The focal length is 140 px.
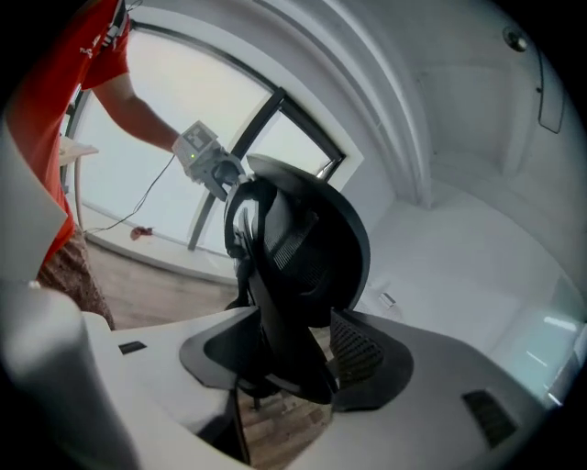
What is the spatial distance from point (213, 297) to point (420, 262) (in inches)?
89.62

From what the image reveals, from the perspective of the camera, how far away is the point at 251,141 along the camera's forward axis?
1036 mm

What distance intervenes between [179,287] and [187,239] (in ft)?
1.575

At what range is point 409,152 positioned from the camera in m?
0.923

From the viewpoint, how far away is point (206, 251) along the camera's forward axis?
131.5cm

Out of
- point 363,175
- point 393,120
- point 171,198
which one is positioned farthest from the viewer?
point 363,175

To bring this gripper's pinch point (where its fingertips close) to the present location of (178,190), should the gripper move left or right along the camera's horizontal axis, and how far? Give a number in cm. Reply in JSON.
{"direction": "left", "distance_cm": 99.2}

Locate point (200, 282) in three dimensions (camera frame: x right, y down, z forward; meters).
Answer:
(-0.883, 0.447, 1.125)

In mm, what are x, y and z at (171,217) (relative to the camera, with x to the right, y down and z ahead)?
(-1137, -165, 1041)

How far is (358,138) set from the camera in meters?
1.018

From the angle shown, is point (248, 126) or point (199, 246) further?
point (199, 246)

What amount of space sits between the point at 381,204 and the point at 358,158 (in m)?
0.779

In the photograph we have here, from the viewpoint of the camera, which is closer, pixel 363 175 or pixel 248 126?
pixel 248 126

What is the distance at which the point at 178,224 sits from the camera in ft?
3.571

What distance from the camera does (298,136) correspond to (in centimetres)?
119.5

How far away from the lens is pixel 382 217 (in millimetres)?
1842

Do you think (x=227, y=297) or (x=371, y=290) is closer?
(x=227, y=297)

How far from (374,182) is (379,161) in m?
0.240

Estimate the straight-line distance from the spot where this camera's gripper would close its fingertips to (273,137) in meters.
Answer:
1.420

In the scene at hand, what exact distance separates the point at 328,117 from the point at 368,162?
1.937 feet

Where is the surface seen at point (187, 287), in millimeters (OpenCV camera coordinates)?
(-947, 471, 1011)

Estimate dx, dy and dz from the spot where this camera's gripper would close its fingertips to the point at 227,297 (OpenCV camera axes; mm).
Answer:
(-635, 550, 1078)

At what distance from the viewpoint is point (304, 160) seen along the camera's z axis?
4.504 feet

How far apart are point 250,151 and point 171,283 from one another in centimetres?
137.6

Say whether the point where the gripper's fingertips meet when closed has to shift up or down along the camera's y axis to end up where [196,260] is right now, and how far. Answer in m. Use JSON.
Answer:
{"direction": "down", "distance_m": 0.194}

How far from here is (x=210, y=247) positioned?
1354mm

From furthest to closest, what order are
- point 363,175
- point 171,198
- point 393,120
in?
point 363,175
point 171,198
point 393,120
